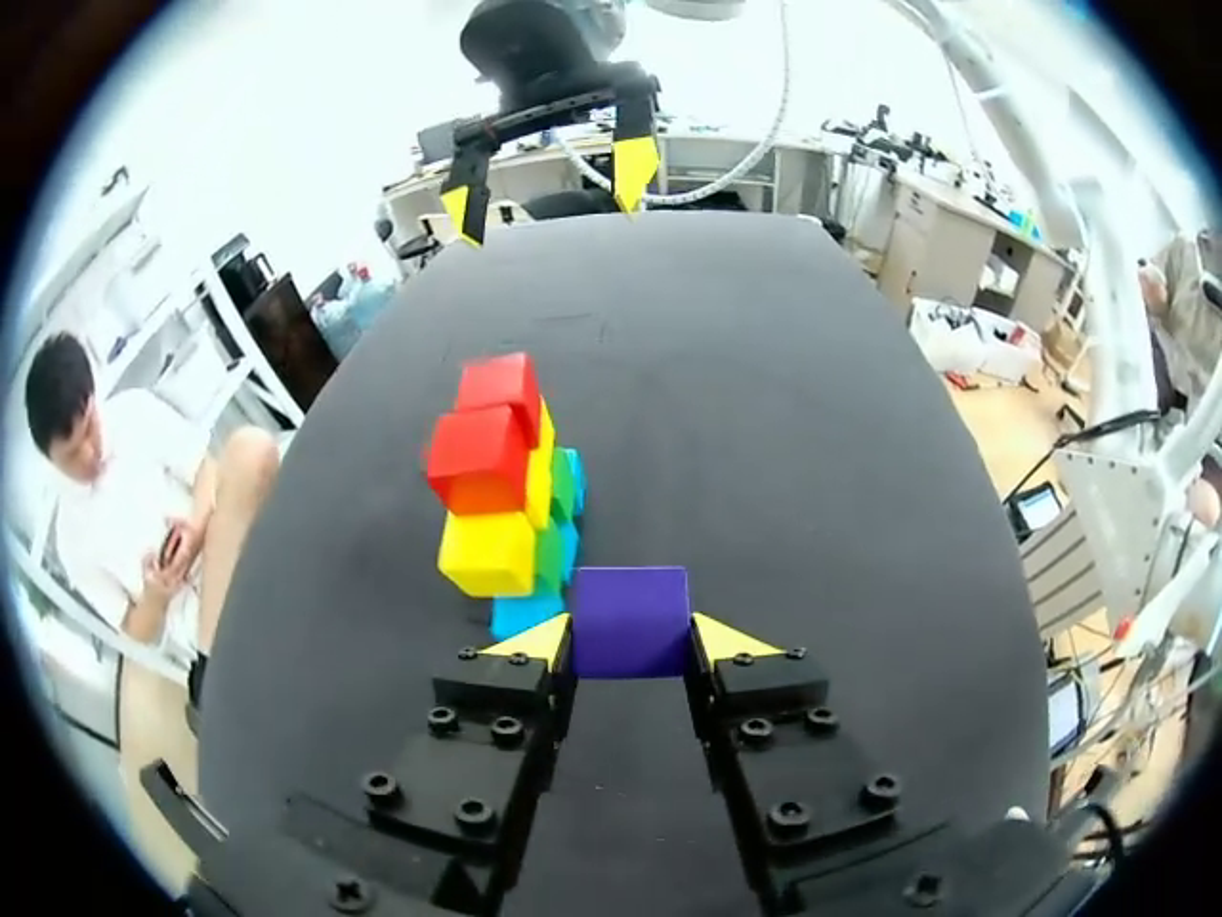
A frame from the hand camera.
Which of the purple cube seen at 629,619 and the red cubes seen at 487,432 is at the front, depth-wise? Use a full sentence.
The purple cube seen at 629,619 and the red cubes seen at 487,432 differ in depth, and the closer of them is the purple cube.

